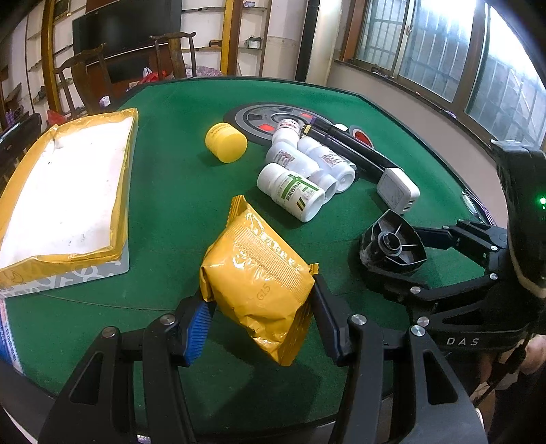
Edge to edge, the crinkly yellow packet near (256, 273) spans five centimetres.
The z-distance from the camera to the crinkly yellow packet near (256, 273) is ten centimetres.
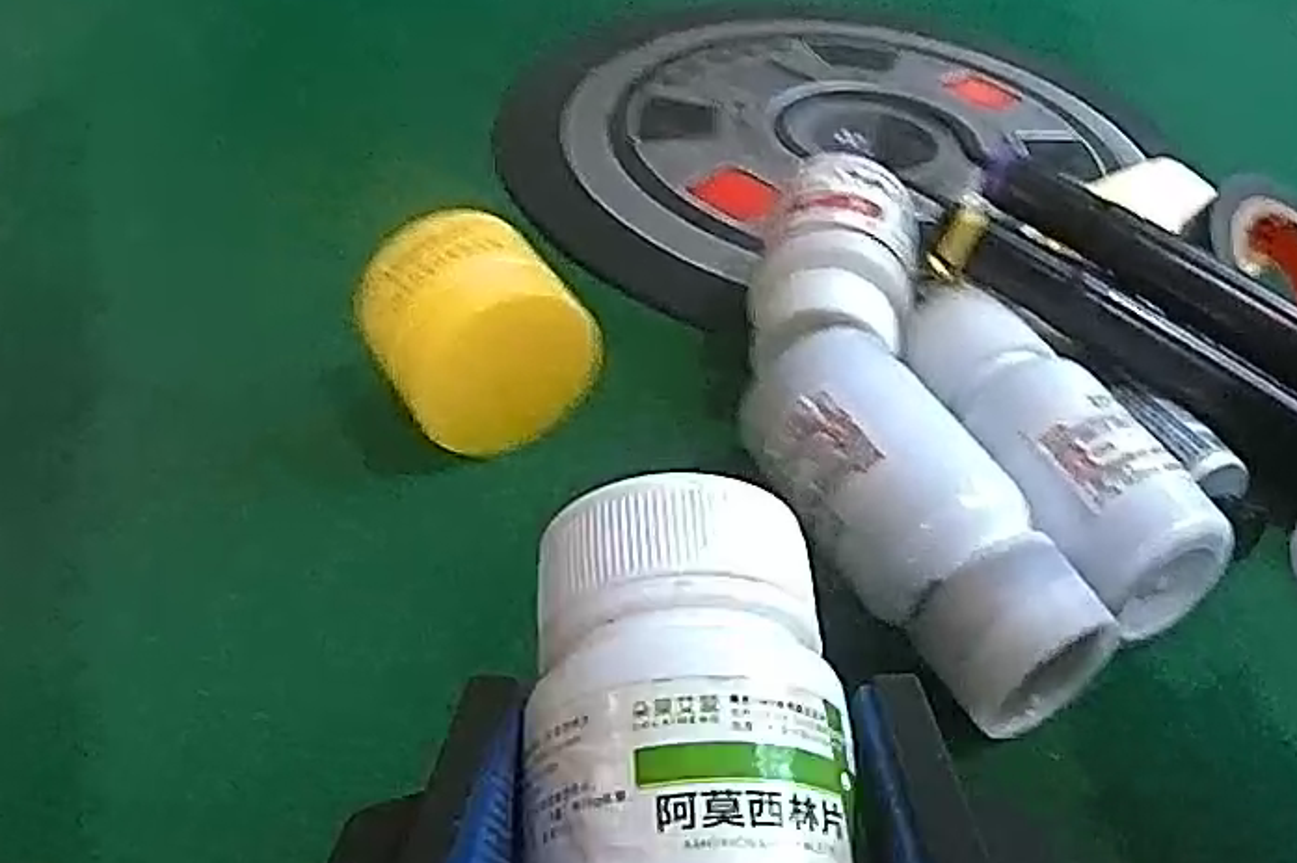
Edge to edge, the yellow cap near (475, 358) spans four centimetres.
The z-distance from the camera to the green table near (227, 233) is twenty-nine centimetres.
